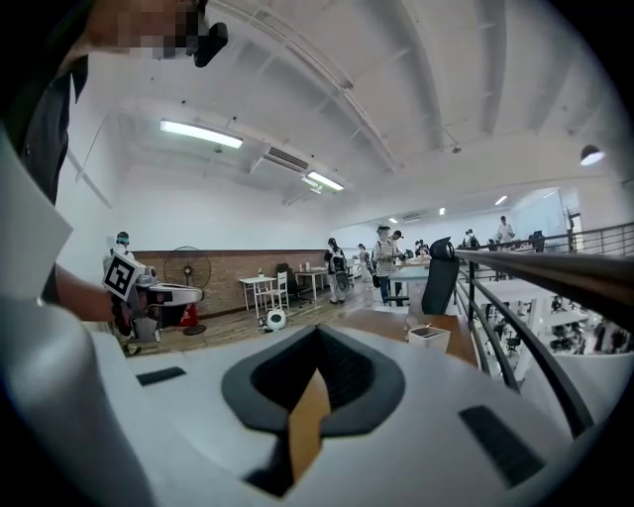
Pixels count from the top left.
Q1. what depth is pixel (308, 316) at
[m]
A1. 2.71 m

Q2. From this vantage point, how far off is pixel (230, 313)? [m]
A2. 2.89 m

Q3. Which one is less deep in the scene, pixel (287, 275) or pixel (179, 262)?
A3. pixel (179, 262)

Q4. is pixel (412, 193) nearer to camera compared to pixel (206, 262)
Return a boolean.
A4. false

